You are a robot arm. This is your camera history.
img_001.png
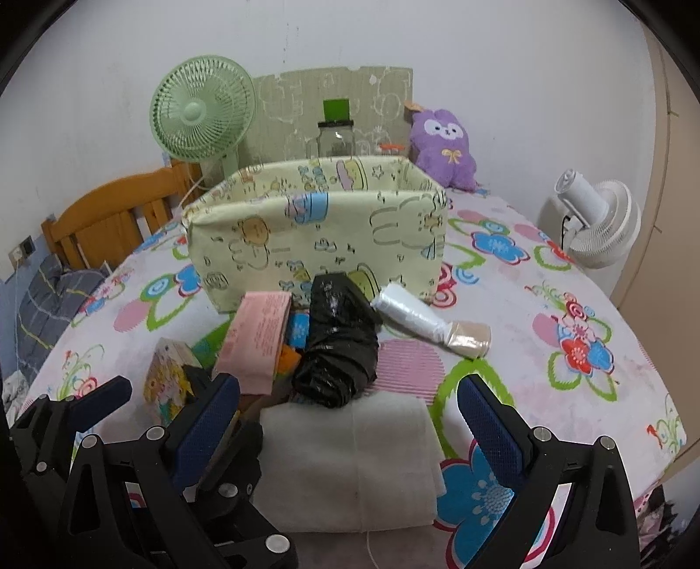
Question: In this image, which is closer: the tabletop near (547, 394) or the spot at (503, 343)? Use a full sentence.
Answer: Comparing the tabletop near (547, 394) with the spot at (503, 343), the nearer to the camera is the tabletop near (547, 394).

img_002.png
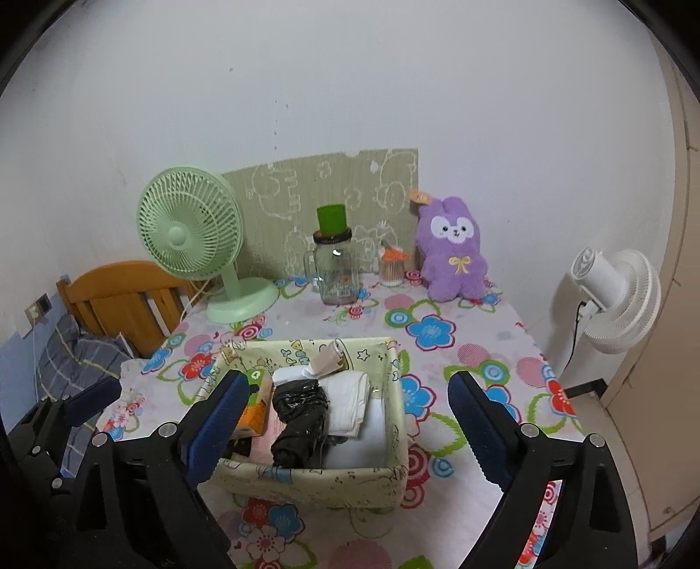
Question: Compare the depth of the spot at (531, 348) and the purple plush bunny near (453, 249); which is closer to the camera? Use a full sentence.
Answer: The spot at (531, 348) and the purple plush bunny near (453, 249) differ in depth, and the closer of them is the spot at (531, 348).

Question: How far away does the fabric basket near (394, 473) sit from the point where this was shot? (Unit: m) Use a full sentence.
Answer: The camera is separated from the fabric basket near (394, 473) by 0.154 m.

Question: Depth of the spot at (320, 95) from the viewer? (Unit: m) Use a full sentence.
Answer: In camera coordinates, the spot at (320, 95) has a depth of 0.437 m.

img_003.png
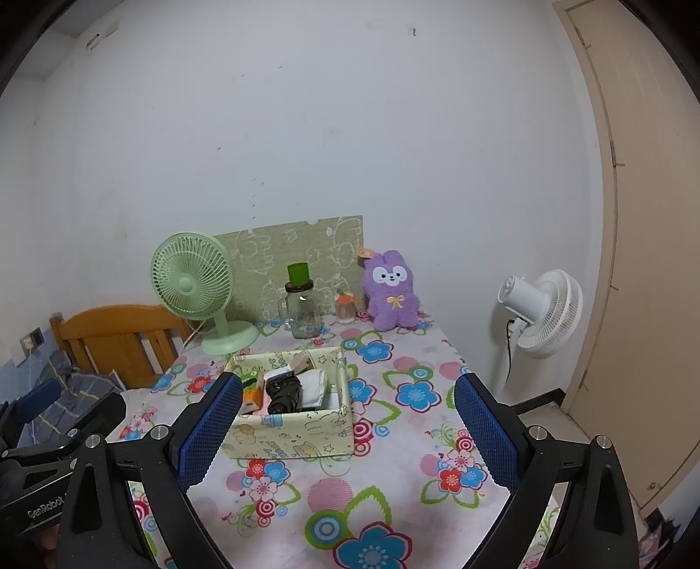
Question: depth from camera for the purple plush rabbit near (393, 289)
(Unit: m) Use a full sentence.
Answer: The distance from the camera to the purple plush rabbit near (393, 289) is 0.674 m.

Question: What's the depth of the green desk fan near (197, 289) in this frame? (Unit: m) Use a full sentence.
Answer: The camera is separated from the green desk fan near (197, 289) by 0.527 m.

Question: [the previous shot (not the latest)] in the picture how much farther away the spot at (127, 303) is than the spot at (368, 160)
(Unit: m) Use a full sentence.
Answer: Seen from the camera, the spot at (127, 303) lies further off than the spot at (368, 160) by about 0.194 m.

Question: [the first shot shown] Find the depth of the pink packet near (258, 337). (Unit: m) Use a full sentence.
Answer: The pink packet near (258, 337) lies at roughly 0.162 m from the camera.

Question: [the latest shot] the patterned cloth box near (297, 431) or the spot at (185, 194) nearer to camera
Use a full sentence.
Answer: When the patterned cloth box near (297, 431) and the spot at (185, 194) are compared by distance to the camera, the closer is the patterned cloth box near (297, 431).

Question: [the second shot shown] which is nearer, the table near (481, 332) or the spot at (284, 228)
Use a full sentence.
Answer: Of the table near (481, 332) and the spot at (284, 228), nearest the camera position is the table near (481, 332).

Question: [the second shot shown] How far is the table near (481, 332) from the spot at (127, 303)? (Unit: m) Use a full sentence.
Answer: The vector from the table near (481, 332) to the spot at (127, 303) has a length of 1.027 m.

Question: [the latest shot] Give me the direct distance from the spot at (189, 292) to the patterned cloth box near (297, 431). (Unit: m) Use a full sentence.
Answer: The distance of the spot at (189, 292) from the patterned cloth box near (297, 431) is about 0.402 m.

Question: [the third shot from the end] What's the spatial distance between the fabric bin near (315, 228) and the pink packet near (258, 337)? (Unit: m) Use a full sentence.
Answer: Measured point to point, the fabric bin near (315, 228) and the pink packet near (258, 337) are 0.080 m apart.

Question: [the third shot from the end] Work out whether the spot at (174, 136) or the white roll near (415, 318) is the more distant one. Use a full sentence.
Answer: Ranking the spot at (174, 136) and the white roll near (415, 318) by depth, the farther comes out as the spot at (174, 136).

